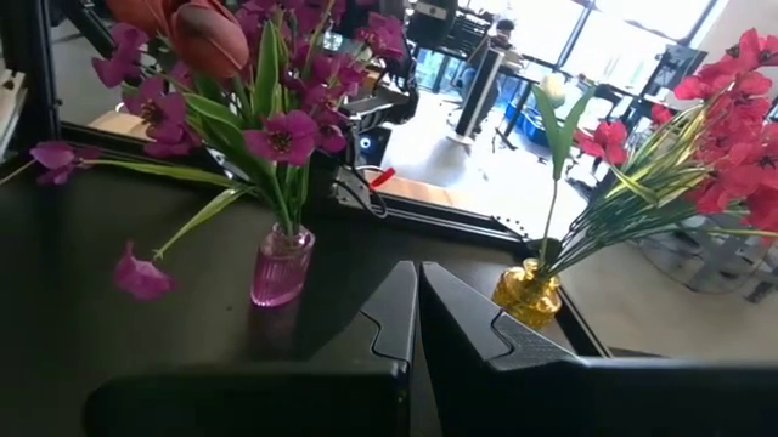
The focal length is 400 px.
The width of the purple vase is 0.055 m.
Along the camera's viewing axis, the purple vase is 0.391 m out.
